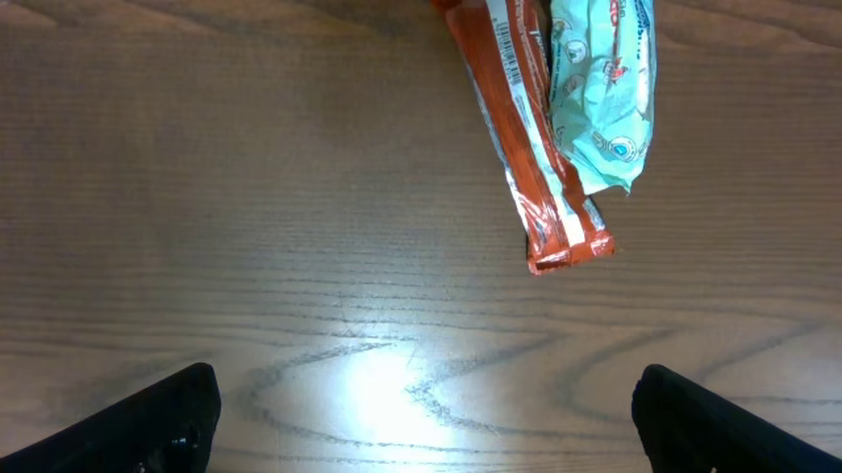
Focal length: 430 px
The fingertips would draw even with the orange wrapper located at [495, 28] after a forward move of 16.8cm.
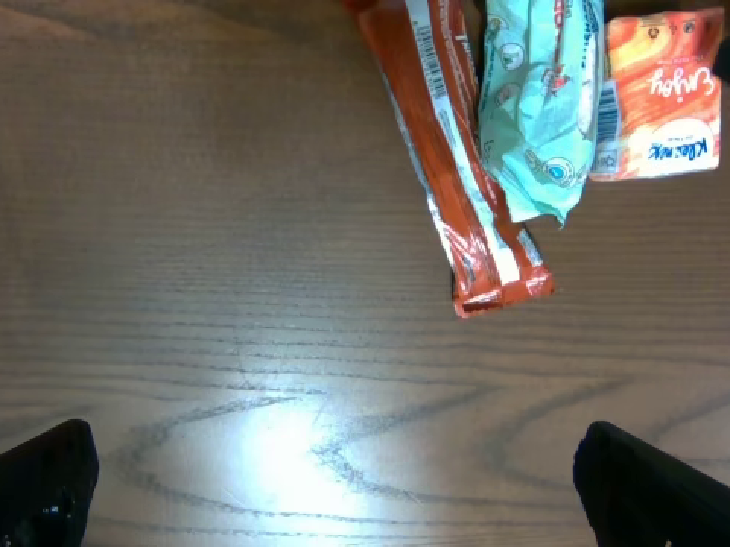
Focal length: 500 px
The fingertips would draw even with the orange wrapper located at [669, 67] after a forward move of 16.9cm.
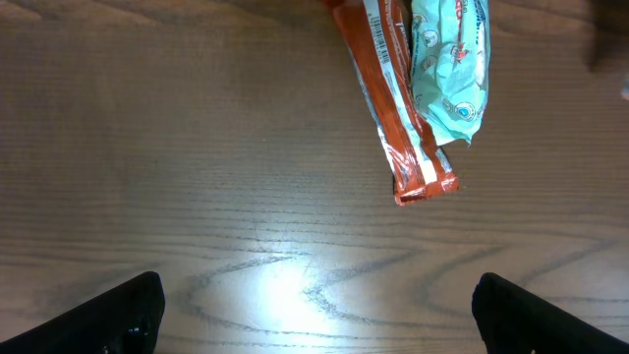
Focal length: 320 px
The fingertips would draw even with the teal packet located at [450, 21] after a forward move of 15.7cm.
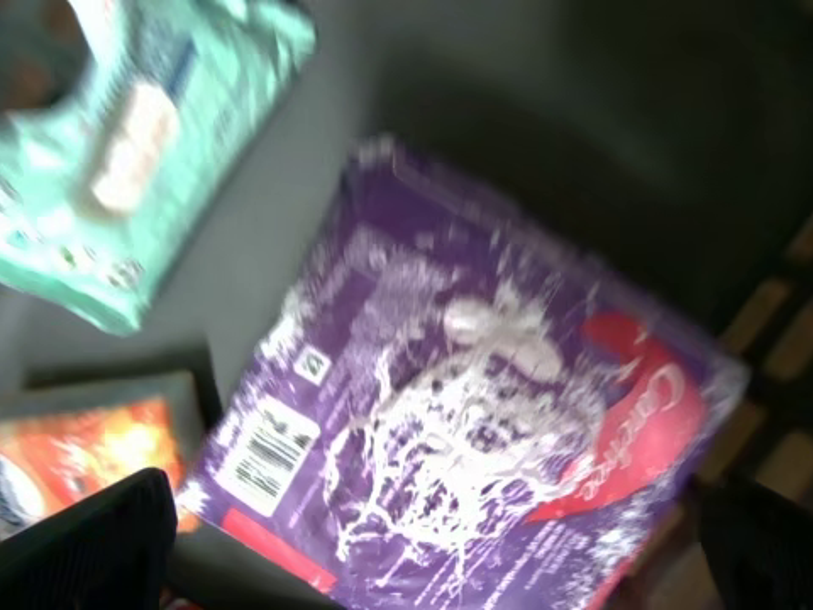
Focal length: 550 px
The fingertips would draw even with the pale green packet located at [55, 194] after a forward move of 8.4cm.
